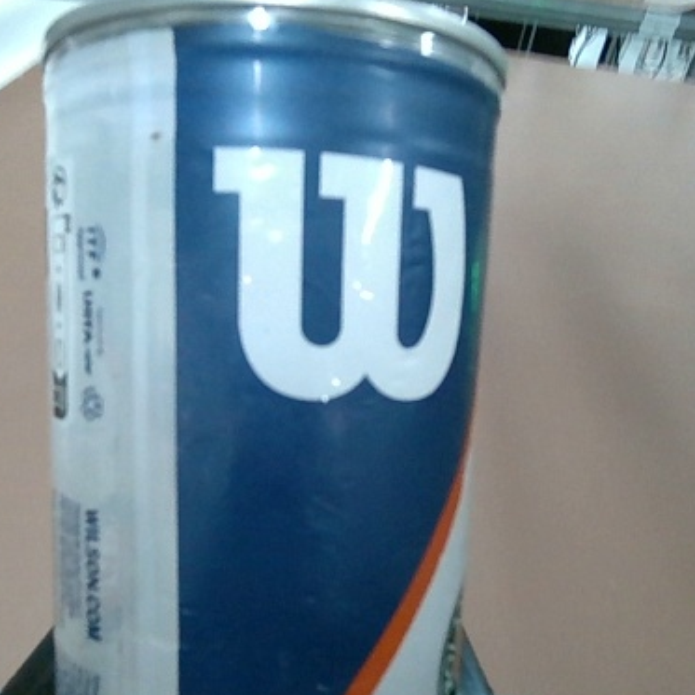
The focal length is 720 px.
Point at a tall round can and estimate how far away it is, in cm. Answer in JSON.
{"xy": [269, 146], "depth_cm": 8.6}
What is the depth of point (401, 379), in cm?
9.5
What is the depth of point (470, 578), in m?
0.374
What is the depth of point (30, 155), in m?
0.700
